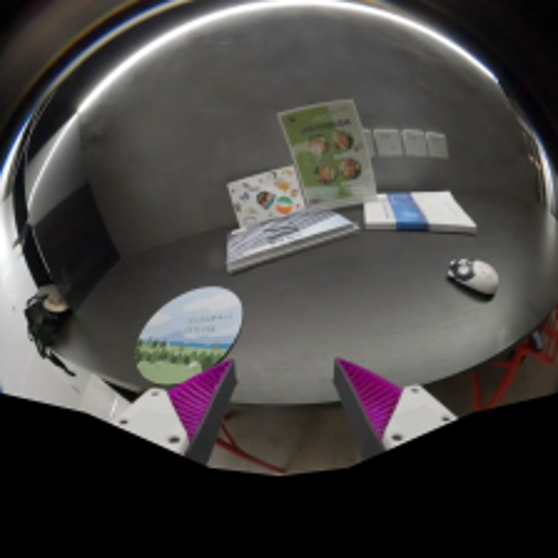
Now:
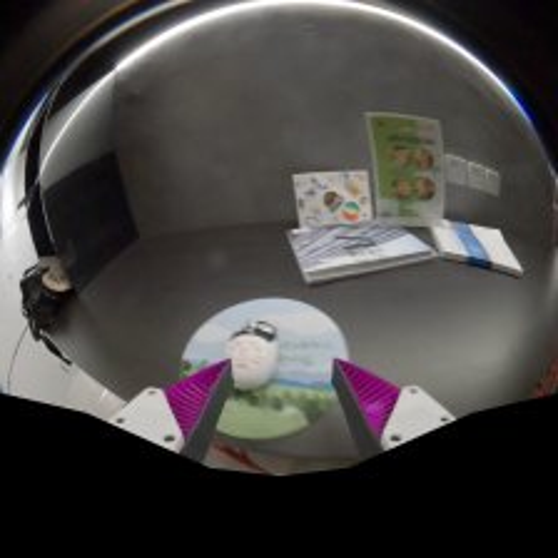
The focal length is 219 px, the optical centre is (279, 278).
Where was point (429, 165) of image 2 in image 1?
[349, 145]
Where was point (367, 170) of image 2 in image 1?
[293, 165]
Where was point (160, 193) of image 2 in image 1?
[130, 217]
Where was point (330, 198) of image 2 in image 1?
[262, 197]
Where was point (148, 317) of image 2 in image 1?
[121, 317]
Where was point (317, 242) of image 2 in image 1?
[247, 238]
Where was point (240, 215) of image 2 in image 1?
[195, 226]
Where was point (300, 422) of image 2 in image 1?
[198, 372]
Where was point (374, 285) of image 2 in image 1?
[286, 265]
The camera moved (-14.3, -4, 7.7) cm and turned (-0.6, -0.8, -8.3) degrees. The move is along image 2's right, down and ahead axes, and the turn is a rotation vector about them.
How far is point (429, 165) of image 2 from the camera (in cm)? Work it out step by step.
Match in image 1: (349, 145)
Lens distortion: too large to triangulate
Depth by eye ~ 40.4 cm
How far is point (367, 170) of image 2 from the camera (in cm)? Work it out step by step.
Match in image 1: (293, 165)
Lens distortion: too large to triangulate
Depth by eye ~ 52.5 cm
